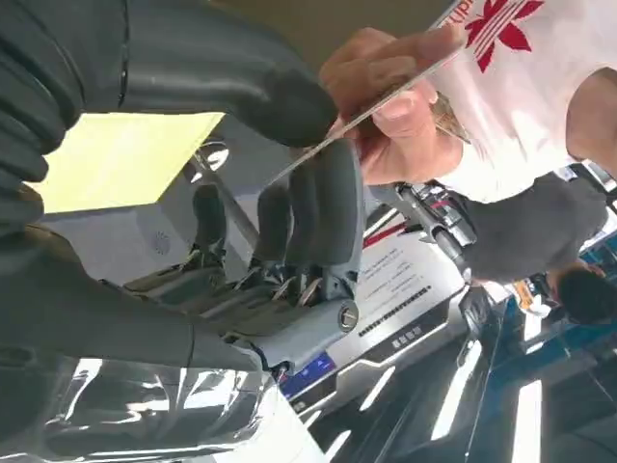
The range from the camera to point (93, 169) is 23.1 inches.
Looking through the camera, point (469, 70) is about 24.9 inches away.
In this image, the depth of point (591, 37) is roughly 22.6 inches.
